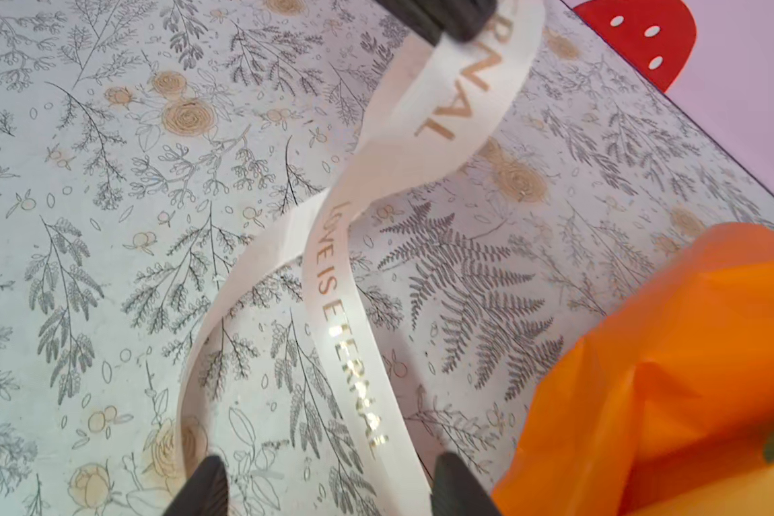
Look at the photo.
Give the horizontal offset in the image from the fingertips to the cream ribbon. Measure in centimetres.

right: 2.9 centimetres

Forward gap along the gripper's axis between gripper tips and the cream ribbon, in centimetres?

5.1 centimetres

